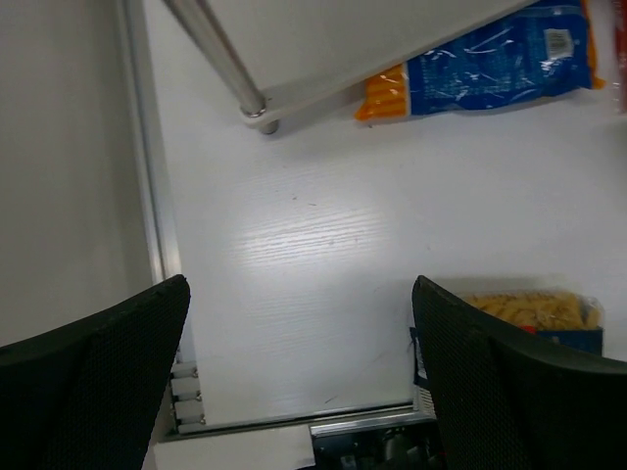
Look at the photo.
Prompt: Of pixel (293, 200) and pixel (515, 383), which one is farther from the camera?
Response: Pixel (293, 200).

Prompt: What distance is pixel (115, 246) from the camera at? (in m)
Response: ~0.503 m.

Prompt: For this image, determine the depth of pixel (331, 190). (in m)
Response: ~0.467 m.

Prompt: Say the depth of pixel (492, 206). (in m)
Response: ~0.447 m.

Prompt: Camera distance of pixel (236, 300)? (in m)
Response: ~0.472 m.

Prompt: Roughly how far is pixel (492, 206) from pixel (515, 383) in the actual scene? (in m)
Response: ~0.414 m.

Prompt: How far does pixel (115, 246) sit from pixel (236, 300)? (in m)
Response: ~0.181 m.

